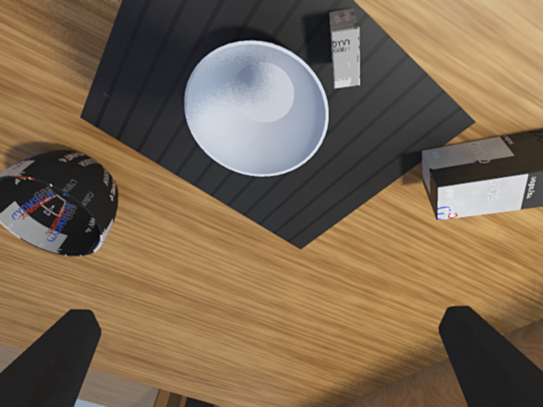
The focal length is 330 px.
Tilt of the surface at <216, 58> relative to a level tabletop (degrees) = 67
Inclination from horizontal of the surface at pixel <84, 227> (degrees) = 76
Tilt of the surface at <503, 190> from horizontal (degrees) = 0
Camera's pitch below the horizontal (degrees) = 48
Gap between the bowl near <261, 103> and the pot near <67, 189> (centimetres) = 13.8
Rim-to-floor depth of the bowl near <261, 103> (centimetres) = 4.6
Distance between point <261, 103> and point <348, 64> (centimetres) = 9.9
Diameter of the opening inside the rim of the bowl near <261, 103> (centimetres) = 10.9
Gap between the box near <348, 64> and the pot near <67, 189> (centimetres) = 25.9
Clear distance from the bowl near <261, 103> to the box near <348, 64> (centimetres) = 0.8
